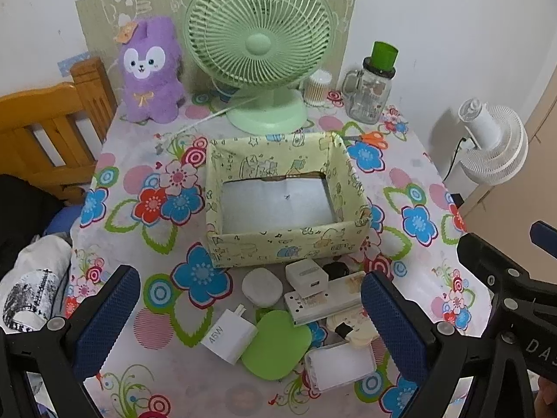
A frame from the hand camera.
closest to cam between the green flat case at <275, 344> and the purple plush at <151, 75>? the green flat case
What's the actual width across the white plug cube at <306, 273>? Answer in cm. approx. 4.7 cm
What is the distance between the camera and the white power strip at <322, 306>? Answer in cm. approx. 29.8 cm
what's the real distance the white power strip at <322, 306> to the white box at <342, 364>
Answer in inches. approx. 3.1 in
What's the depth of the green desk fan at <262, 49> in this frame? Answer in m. approx. 0.326 m
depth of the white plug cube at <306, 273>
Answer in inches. approx. 12.5 in
